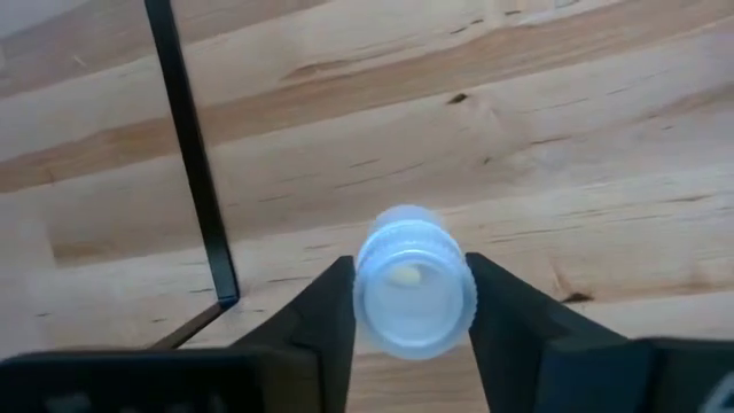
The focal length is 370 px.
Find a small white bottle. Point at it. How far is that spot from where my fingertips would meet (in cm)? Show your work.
Where the fingertips would meet: pixel (410, 270), depth ≈ 10.9 cm
Small white bottle: pixel (413, 288), depth ≈ 8.4 cm
Forward = object depth - fingertip depth = 8.4 - 10.9 = -2.5 cm
Right of the fingertips ≈ -0.2 cm
Down from the fingertips ≈ 0.0 cm
Total distance = √(forward² + right² + down²) = √((-2.5)² + (-0.2)² + 0.0²) = 2.5 cm
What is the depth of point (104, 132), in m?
0.18
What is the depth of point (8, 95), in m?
0.19
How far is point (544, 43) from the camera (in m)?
0.14
